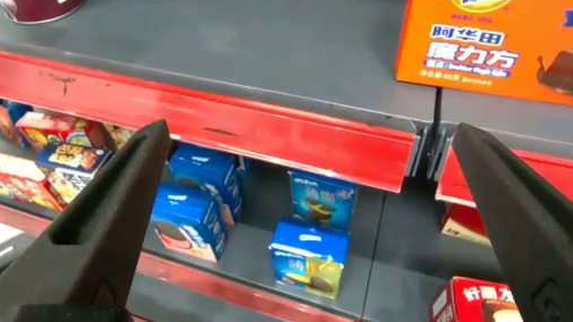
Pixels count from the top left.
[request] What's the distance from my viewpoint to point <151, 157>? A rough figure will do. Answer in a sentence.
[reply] The distance from the camera to point <151, 157> is 11 centimetres.
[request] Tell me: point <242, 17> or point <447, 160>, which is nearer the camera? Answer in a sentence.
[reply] Between point <242, 17> and point <447, 160>, the one closer to the camera is point <447, 160>.
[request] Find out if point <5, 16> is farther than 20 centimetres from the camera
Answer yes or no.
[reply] Yes.
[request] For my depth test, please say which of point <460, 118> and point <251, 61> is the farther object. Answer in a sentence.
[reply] Given point <460, 118> and point <251, 61>, the farther one from the lens is point <251, 61>.
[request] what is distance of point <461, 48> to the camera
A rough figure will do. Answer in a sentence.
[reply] Relative to the camera, point <461, 48> sits at a depth of 21 centimetres.
